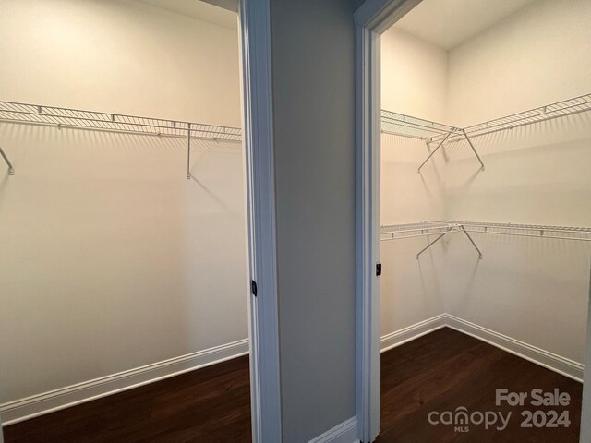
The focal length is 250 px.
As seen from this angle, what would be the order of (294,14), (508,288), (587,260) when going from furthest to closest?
1. (508,288)
2. (587,260)
3. (294,14)

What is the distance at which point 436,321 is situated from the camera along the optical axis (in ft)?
8.02

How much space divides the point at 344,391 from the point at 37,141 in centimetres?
224

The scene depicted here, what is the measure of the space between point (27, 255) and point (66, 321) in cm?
47

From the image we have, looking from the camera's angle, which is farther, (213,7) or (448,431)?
(213,7)

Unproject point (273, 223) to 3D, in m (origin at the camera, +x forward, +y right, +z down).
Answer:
(1.02, -0.09, 0.01)

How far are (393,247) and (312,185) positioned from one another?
133 centimetres

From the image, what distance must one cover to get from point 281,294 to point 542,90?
2335mm

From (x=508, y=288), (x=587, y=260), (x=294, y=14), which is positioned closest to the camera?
(x=294, y=14)

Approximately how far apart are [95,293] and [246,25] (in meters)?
1.80

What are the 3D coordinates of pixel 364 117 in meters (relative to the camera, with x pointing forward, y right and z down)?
(1.18, 0.33, -0.50)

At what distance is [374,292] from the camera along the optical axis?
126cm

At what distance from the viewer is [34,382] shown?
149cm

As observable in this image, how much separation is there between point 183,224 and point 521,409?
2.52 metres

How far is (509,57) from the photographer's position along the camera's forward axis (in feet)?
6.33

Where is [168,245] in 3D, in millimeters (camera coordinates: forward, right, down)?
(1823, -937, 174)

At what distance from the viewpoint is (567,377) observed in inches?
68.1

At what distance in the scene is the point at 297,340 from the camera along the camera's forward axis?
1.12 metres

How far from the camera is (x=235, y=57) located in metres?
1.95

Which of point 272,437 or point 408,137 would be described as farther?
point 408,137

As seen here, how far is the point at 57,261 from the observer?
153cm

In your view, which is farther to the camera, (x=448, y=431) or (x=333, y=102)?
(x=448, y=431)

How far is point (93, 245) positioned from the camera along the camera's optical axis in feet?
5.30
